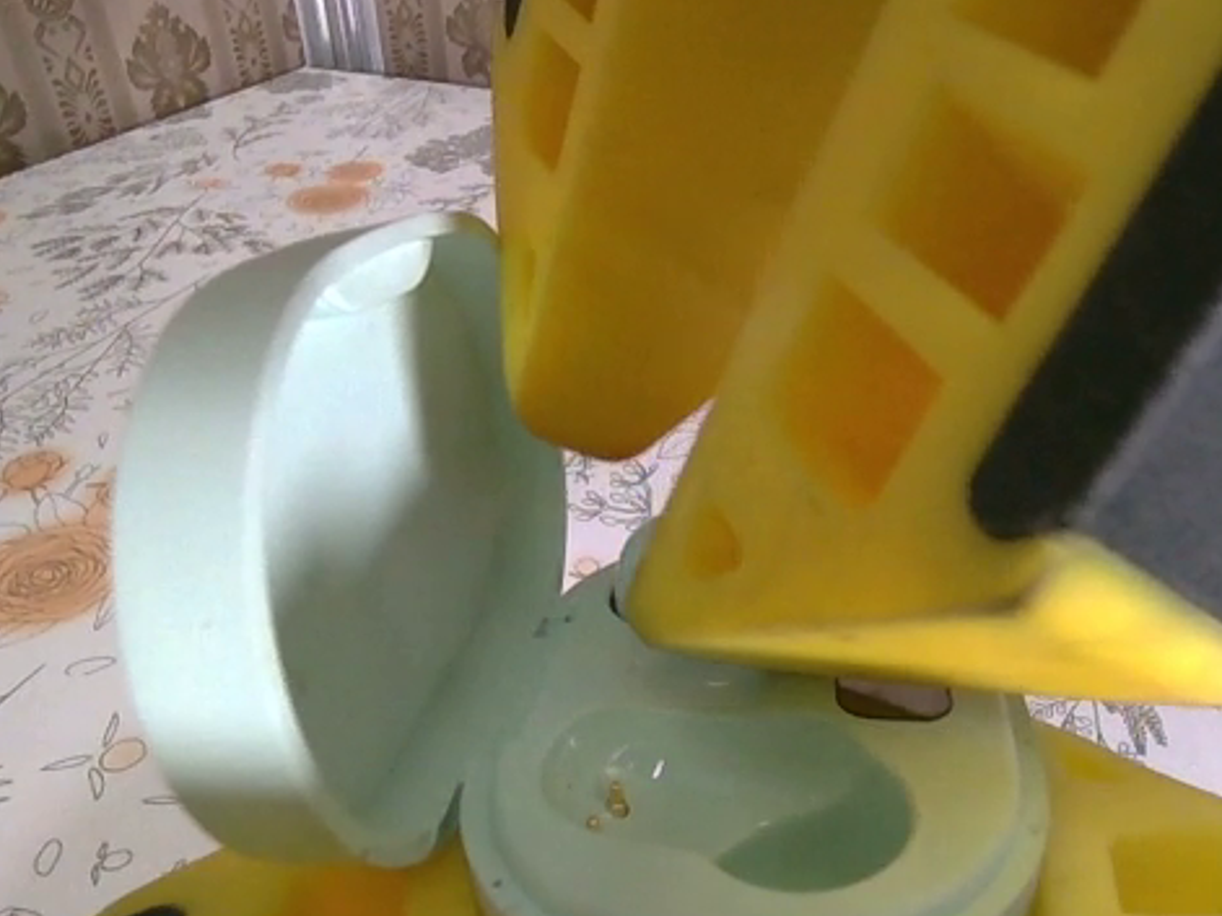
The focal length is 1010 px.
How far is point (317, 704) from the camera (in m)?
0.069
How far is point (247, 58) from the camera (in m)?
0.693
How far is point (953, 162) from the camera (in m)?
0.047
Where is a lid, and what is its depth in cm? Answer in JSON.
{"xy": [328, 673], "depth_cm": 7.2}
